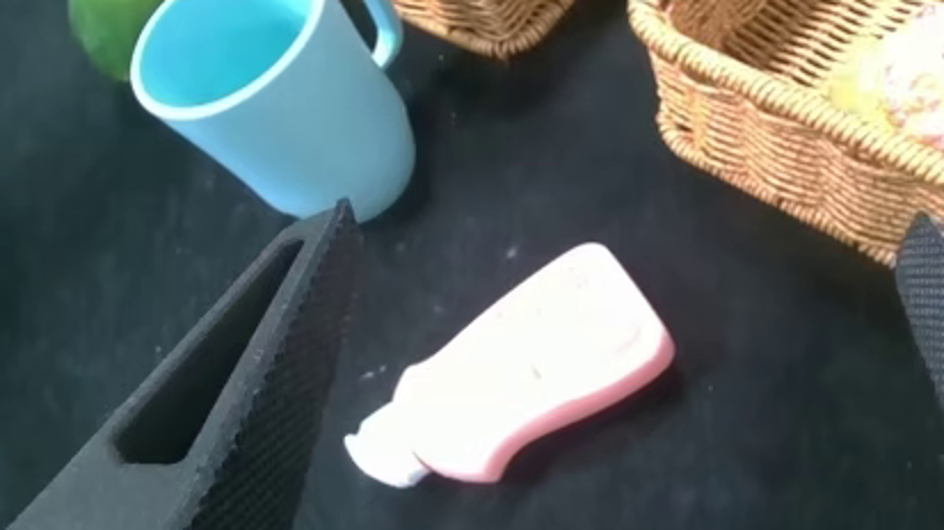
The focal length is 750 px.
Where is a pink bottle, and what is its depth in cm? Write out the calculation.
Position in the image: (522, 366)
Edge pixels: (371, 475), (641, 295)
Size in pixels = √((641 − 371)² + (475 − 295)²) = 324 px
Real size ≈ 11.2 cm
Distance from the camera = focal length × real size ÷ size in pixels = 750 × 11.2 ÷ 324 = 25.9 cm
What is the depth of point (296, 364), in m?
0.097
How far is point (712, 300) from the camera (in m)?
0.271
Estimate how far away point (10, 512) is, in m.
0.308
